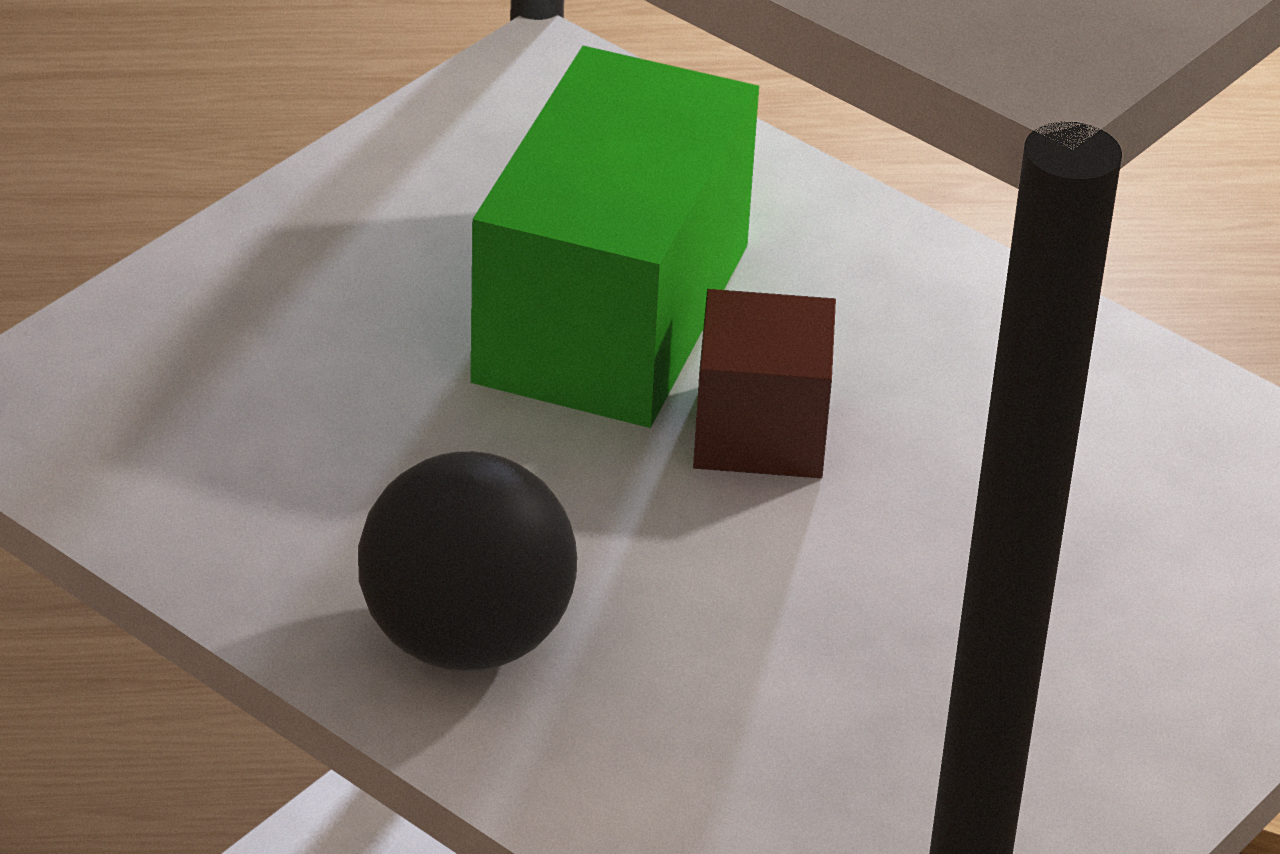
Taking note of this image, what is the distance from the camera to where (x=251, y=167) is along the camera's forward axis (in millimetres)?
1591

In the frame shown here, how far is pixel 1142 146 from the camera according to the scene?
670 millimetres

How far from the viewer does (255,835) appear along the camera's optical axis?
4.160ft

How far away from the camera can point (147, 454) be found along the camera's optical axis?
0.997 m

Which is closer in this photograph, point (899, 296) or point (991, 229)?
point (899, 296)

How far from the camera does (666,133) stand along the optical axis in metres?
1.022

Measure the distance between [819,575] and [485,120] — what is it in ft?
0.745

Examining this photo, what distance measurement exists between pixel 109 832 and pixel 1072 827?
48.7cm

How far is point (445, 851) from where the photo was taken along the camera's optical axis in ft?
4.152

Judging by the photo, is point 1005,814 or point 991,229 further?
point 991,229

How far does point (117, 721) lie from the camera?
4.355 feet

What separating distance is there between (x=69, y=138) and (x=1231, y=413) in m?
0.724

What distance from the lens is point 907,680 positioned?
37.05 inches

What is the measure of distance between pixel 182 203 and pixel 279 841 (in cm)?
39.6

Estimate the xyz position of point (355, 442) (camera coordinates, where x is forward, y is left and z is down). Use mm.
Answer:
(1005, 80, 4)

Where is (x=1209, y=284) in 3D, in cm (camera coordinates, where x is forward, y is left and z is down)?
(155.4, -24.7, -6.2)
